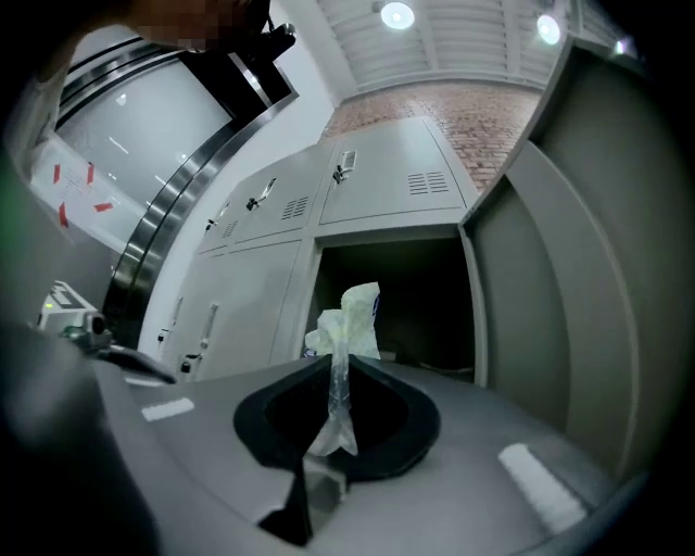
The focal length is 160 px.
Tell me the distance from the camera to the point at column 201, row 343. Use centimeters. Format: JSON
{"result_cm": 30.0}

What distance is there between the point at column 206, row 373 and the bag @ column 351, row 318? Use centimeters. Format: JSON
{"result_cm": 38.6}

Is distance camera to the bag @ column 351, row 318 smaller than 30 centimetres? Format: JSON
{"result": true}

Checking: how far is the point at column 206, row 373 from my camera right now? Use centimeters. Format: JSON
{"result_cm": 25.9}

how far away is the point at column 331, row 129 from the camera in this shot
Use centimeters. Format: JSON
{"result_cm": 158.1}

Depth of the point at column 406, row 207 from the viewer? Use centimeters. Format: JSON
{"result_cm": 25.3}

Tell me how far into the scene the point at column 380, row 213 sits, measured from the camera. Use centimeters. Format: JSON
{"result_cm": 26.7}

